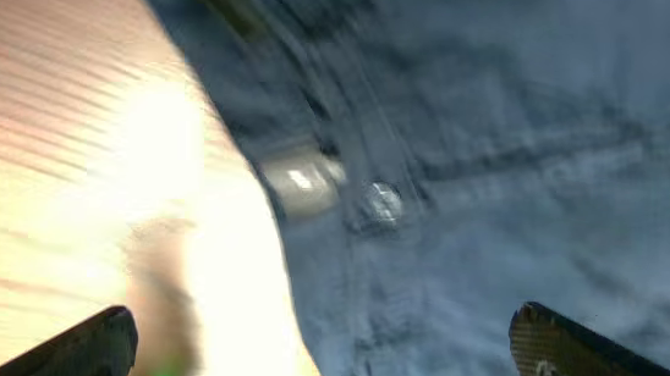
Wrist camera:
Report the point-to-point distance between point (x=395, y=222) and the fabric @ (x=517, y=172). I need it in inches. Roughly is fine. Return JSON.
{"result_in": 3}

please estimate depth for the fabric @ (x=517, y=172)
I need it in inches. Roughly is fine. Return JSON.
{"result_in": 10}

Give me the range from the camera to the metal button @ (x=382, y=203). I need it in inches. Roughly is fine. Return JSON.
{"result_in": 9}

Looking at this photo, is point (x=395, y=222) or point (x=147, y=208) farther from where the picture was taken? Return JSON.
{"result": "point (x=395, y=222)"}

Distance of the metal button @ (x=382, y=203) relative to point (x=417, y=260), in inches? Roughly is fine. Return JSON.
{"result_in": 2}

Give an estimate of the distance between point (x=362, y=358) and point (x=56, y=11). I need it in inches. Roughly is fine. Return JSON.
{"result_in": 11}

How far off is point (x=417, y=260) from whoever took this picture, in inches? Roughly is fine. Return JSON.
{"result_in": 10}

